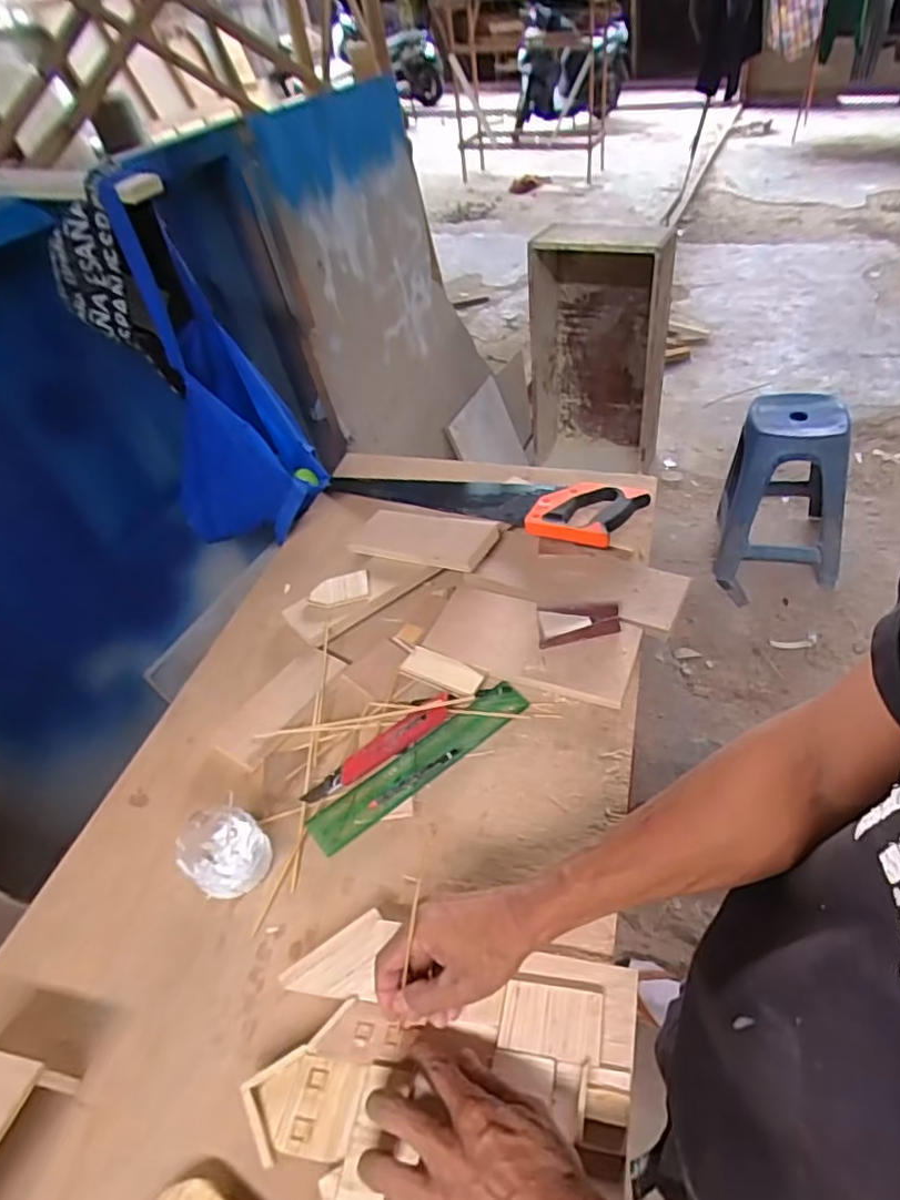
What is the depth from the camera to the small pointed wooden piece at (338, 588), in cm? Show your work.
Edges: (307, 599), (369, 583)
Physical span across the line of sight ≈ 8.2 cm
Span in pixels = √((369 - 307)² + (599 - 583)²) = 64 px
Focal length ≈ 650 px
Depth = focal length · physical span / span in pixels = 650 · 8.2 / 64 = 83.3 cm
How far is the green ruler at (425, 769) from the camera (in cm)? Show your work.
Edges: (314, 842), (517, 691)
Physical span across the line of sight ≈ 26.6 cm
Span in pixels = √((517 - 314)² + (842 - 691)²) = 253 px
Depth = focal length · physical span / span in pixels = 650 · 26.6 / 253 = 68.3 cm
